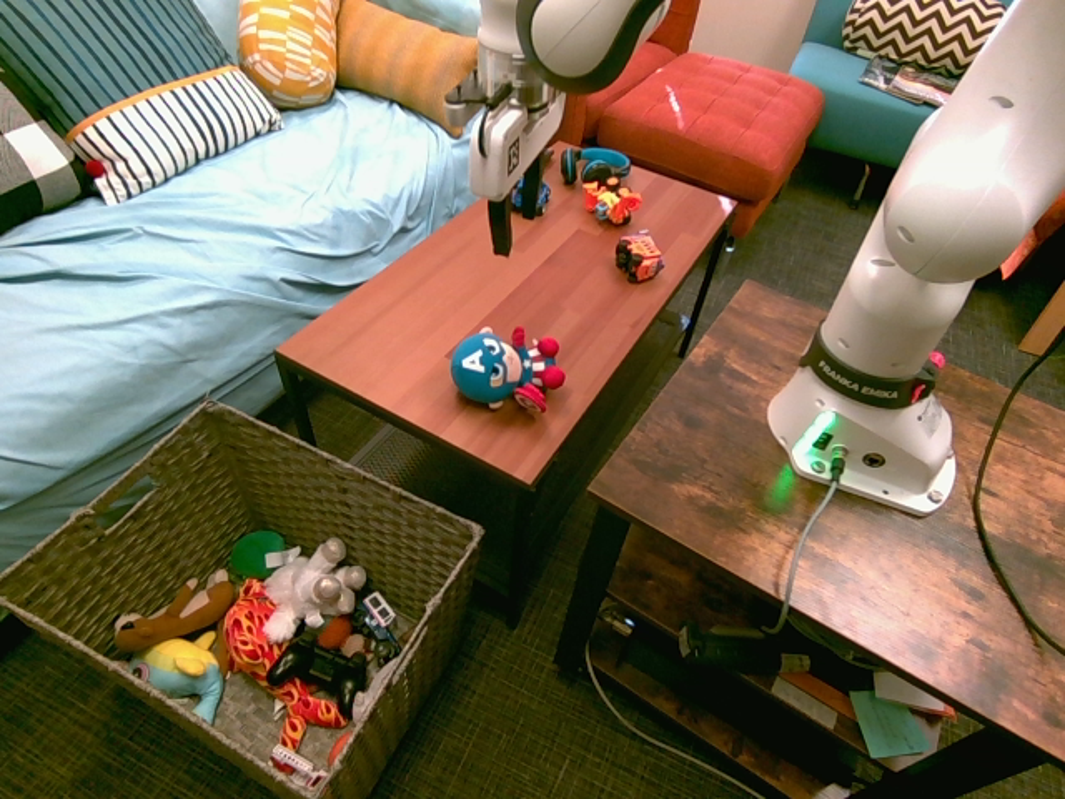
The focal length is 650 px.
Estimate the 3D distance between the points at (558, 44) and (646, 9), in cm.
6.9
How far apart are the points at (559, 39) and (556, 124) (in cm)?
26.7
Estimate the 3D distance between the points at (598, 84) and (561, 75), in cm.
3.1
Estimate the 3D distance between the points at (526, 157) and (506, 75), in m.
0.090
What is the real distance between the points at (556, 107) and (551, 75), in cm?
22.8
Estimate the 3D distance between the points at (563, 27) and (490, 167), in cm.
16.5
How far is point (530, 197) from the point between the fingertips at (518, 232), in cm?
4.7
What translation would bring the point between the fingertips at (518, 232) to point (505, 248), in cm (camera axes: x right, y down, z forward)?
-1.5, 2.9, -3.8
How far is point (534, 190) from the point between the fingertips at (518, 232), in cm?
5.4
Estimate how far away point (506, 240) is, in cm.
74.8
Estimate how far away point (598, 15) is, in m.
0.484
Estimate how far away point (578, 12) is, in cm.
48.5
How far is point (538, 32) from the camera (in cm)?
50.4
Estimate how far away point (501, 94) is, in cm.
62.2
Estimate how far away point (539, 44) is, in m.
0.510
